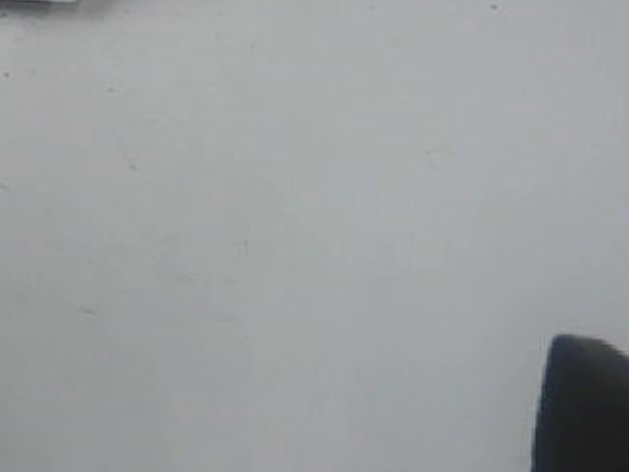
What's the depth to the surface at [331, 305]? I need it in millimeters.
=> ~422 millimeters.
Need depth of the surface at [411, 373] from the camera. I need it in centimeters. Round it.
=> ~40 centimeters.
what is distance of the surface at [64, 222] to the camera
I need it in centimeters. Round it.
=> ~44 centimeters.
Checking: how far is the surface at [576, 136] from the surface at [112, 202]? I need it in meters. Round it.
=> ~0.23 meters.
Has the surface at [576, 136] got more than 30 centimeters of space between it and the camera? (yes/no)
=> Yes.
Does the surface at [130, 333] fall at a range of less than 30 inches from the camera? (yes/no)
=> Yes.
